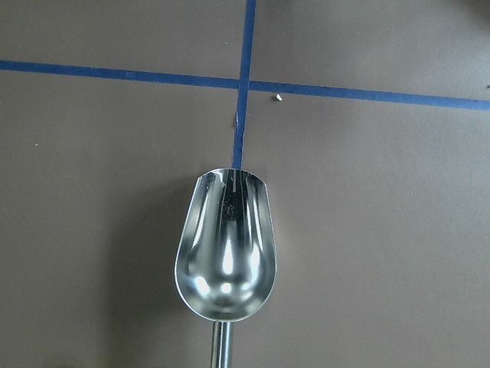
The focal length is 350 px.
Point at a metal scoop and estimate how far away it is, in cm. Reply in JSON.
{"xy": [225, 264], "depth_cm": 35.3}
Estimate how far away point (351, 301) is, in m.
0.380
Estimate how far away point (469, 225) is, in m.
0.377
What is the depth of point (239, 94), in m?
0.373
